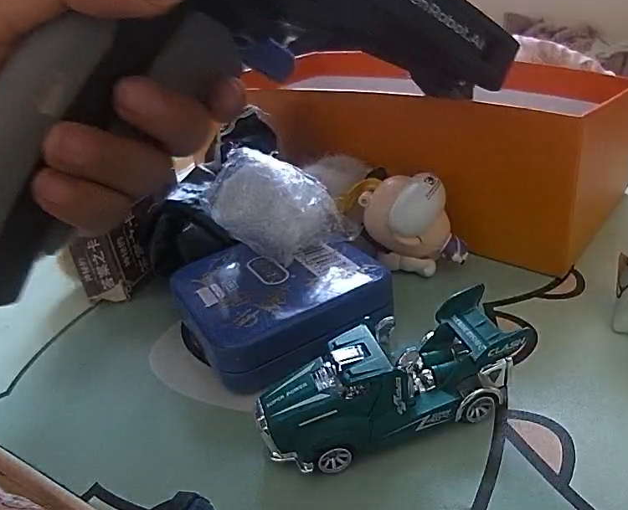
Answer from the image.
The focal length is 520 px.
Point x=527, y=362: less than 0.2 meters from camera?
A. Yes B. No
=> A
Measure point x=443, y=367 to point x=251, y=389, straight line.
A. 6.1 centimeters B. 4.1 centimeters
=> A
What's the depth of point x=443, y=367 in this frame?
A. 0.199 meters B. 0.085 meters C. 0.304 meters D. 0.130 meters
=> D
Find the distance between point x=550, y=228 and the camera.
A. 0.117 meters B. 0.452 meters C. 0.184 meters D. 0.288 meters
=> C
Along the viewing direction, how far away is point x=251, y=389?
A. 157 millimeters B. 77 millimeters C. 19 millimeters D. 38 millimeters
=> A
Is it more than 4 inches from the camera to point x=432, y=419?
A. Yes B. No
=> A
